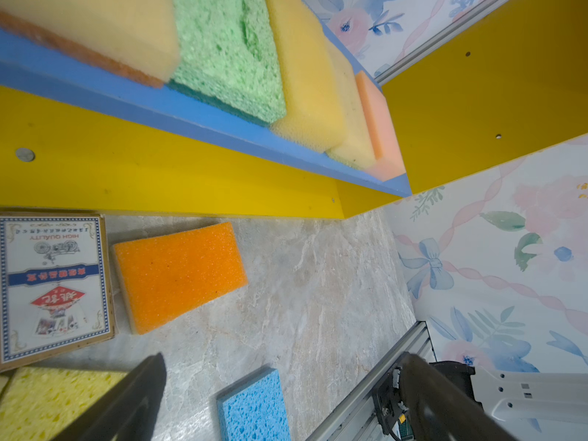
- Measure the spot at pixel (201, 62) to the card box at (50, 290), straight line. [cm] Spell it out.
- Seventeen centimetres
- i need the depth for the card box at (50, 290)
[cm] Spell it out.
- Fifteen centimetres
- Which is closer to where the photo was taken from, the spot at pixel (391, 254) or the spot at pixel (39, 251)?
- The spot at pixel (39, 251)
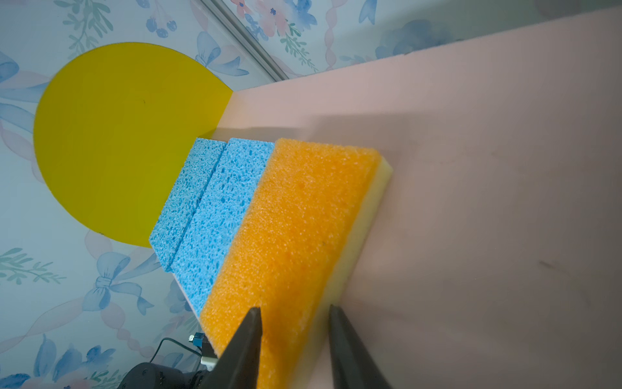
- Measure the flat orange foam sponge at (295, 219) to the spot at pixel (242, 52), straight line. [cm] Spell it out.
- Sixty-six centimetres
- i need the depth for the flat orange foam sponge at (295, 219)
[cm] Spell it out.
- Eleven centimetres
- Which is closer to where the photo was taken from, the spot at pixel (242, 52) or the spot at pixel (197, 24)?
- The spot at pixel (197, 24)
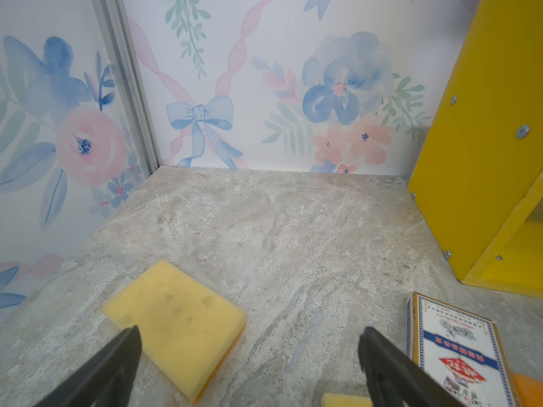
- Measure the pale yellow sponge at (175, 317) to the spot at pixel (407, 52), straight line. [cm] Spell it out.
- Forty-eight centimetres
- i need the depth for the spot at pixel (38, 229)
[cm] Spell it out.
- Twenty-seven centimetres
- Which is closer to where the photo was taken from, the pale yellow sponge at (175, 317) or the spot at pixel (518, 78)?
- The pale yellow sponge at (175, 317)
